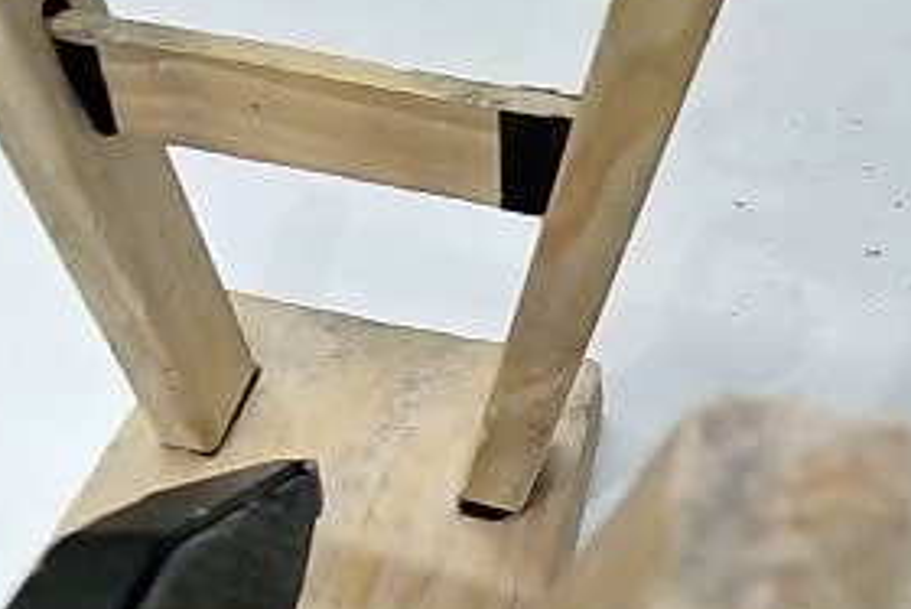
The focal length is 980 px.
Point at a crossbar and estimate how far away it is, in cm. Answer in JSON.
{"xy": [313, 112], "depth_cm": 20.5}
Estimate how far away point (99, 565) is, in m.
0.07
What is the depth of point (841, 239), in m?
0.42
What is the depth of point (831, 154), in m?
0.46
